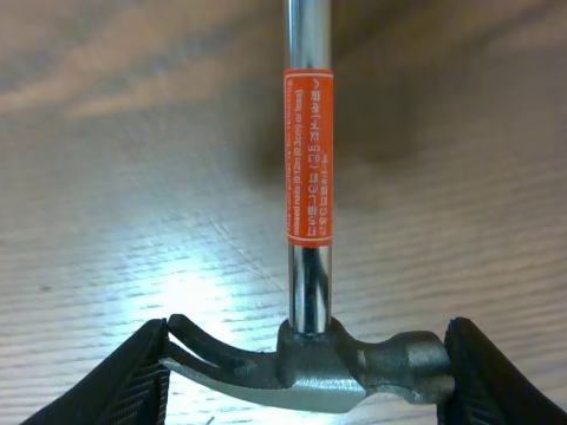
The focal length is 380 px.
Prompt: Tell me the distance from the camera to pixel (436, 328). I need it in cm. A rough figure will do. Format: JSON
Response: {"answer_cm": 16}

Prompt: Tell me the distance from the camera to pixel (330, 367). I need it in cm. A rough figure will do. Format: JSON
Response: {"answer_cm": 8}

Prompt: Tell me the distance from the camera to pixel (449, 255). I need it in cm. A rough figure will do. Format: JSON
Response: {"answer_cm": 15}

Prompt: Tell me the distance from the camera to pixel (152, 76). I need it in cm. A rough figure will do. Format: JSON
Response: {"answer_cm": 14}

Prompt: Tell me the distance from the camera to pixel (223, 337). I need it in cm. A rough figure will do. Format: JSON
Response: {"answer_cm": 16}

Prompt: Tell me the distance from the camera to pixel (52, 25). I need it in cm. A rough figure will do. Format: JSON
Response: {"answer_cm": 13}

